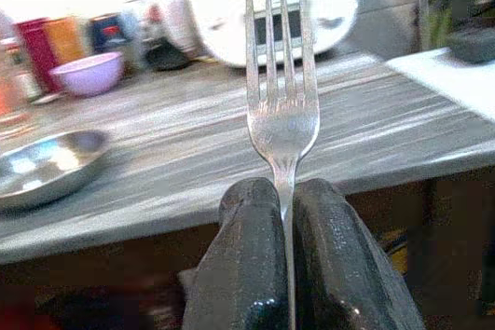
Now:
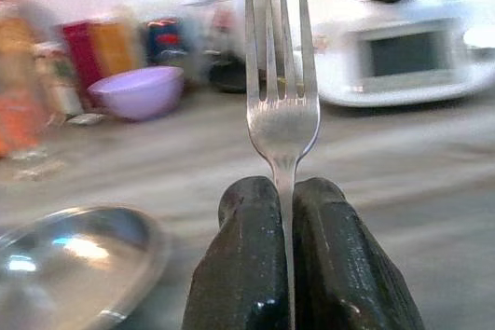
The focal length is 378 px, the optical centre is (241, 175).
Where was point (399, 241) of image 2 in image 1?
hidden
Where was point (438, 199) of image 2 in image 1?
hidden
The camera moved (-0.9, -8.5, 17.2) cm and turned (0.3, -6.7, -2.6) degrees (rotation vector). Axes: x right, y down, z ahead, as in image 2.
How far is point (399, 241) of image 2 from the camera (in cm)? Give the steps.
Same point in image 1: hidden, so can't triangulate
Depth by eye ~ 25.4 cm
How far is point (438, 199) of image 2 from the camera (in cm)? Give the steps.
Same point in image 1: hidden, so can't triangulate
Depth by eye ~ 28.8 cm
